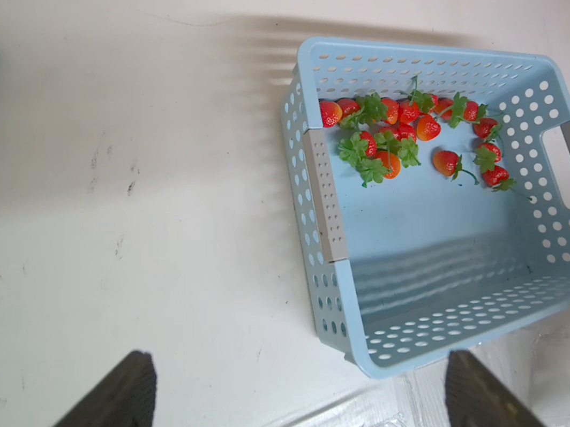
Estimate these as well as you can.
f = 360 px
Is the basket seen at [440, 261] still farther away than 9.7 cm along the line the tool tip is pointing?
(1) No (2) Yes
2
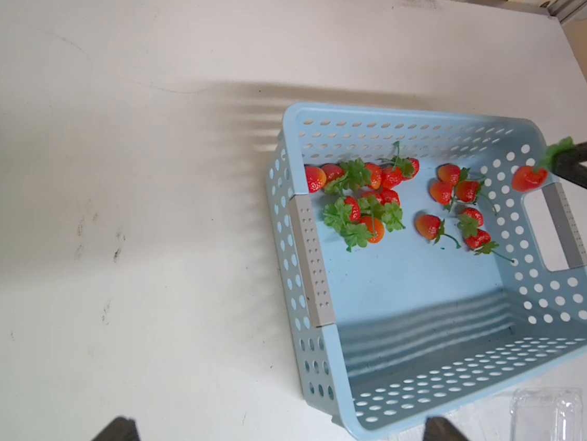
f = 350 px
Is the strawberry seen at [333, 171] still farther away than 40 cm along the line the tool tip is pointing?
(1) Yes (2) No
2
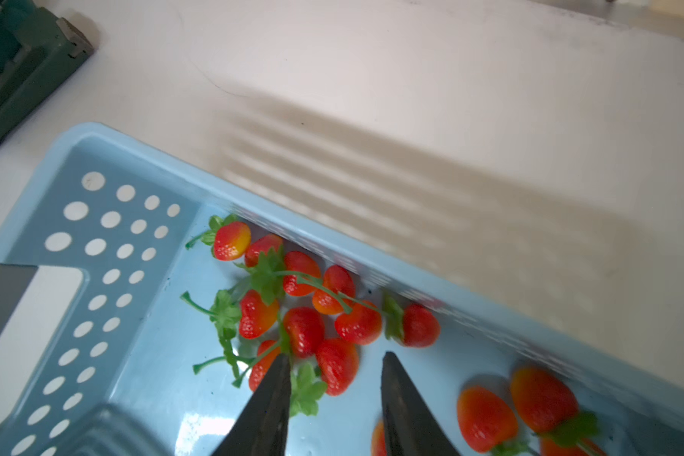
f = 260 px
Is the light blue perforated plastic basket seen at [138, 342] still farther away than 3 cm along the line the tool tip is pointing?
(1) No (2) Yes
2
